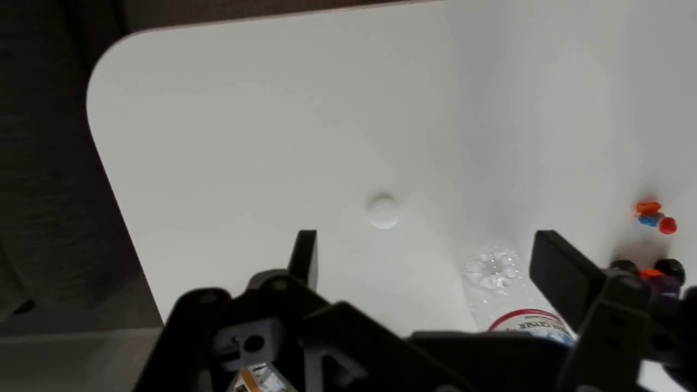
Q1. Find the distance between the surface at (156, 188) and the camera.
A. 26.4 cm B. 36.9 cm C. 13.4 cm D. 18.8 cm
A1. B.

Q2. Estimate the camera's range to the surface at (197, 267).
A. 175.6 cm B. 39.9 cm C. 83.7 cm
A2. B.

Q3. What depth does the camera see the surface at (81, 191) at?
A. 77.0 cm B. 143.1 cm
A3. A.

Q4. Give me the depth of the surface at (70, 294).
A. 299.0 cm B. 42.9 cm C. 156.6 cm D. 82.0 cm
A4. D.

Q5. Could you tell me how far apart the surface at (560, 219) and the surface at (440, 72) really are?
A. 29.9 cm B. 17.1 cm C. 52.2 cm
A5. B.

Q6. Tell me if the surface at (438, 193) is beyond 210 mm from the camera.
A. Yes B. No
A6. A.

